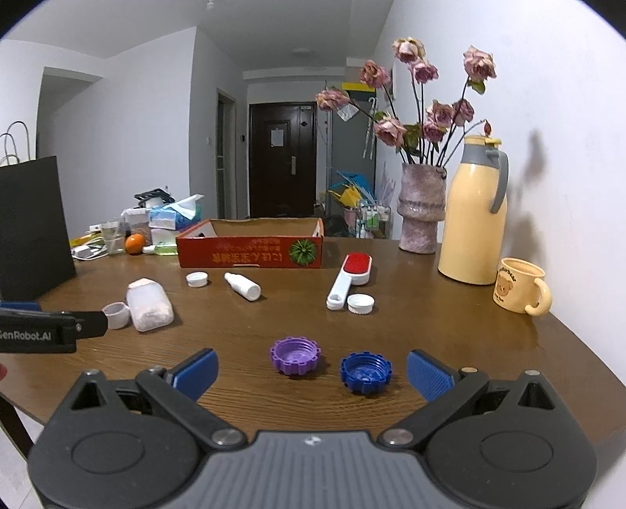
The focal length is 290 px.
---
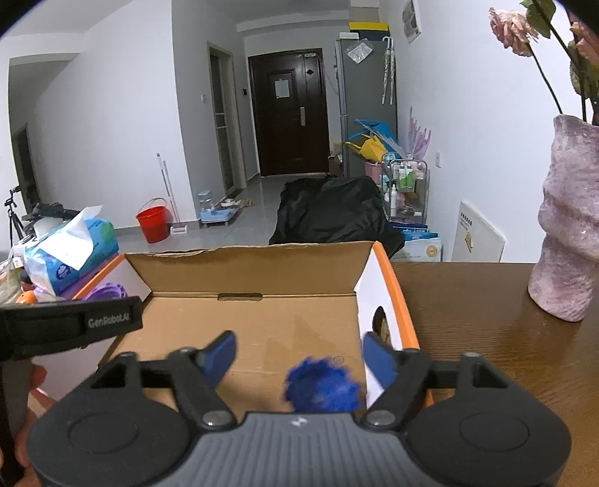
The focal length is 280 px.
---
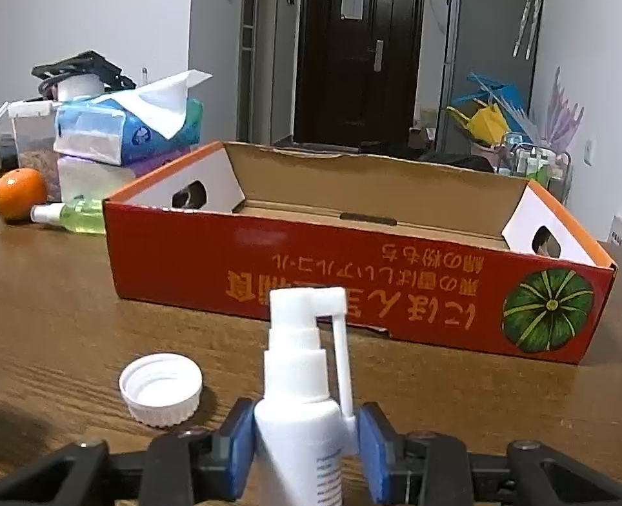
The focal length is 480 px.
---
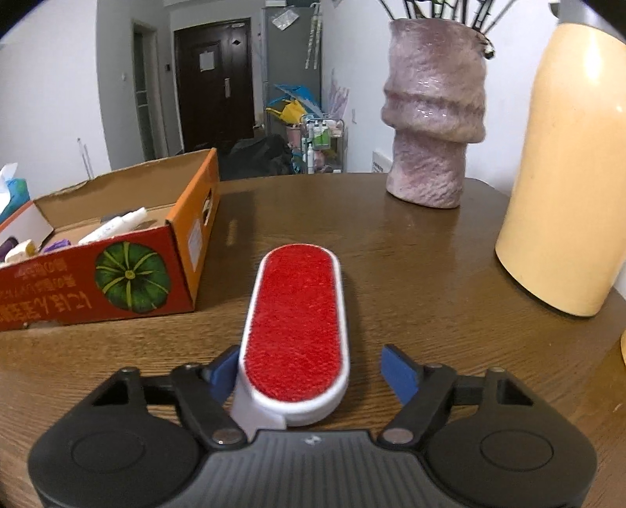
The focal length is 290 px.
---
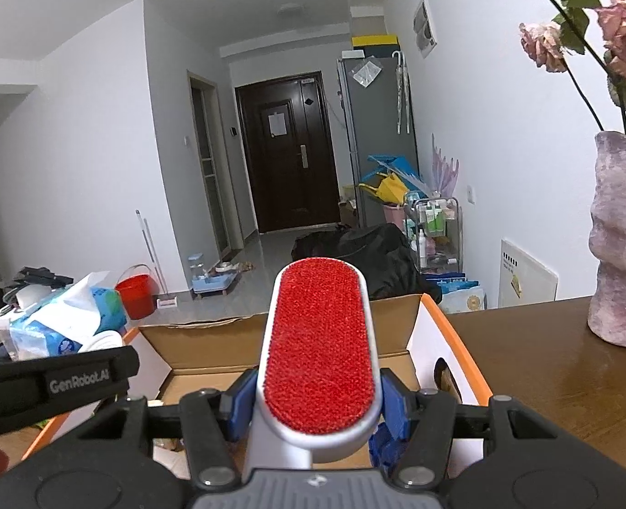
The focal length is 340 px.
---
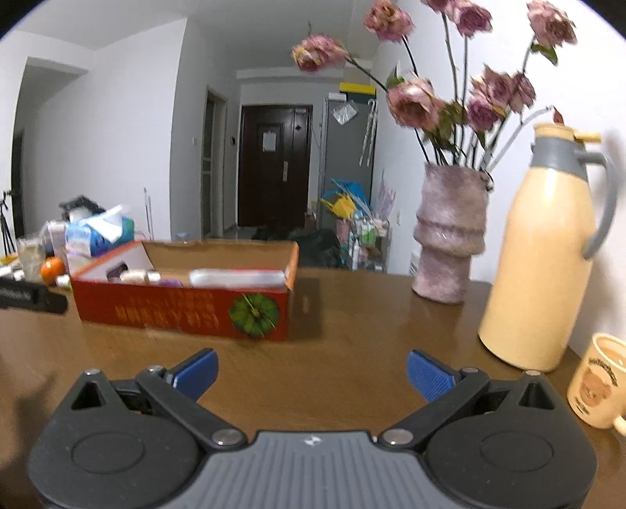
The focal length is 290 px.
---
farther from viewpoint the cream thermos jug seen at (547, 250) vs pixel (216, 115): Pixel (216, 115).
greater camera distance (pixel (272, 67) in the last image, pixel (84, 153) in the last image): Pixel (272, 67) in the last image.
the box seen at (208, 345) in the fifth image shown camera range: 36 centimeters.
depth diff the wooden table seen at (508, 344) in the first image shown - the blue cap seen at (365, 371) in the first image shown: 5 centimeters.
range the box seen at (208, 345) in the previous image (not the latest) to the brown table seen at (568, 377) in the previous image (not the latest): 39 centimeters.
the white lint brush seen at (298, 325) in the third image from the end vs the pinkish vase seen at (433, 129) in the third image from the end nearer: The white lint brush.
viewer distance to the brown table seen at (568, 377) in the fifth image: 25 centimeters.
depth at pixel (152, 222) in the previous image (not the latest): 250 centimeters.
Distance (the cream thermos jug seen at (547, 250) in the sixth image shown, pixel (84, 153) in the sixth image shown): 373 centimeters.
